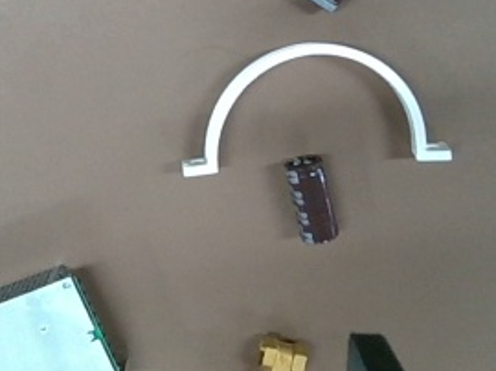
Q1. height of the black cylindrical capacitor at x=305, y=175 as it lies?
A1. 25mm

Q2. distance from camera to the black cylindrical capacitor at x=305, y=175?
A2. 526mm

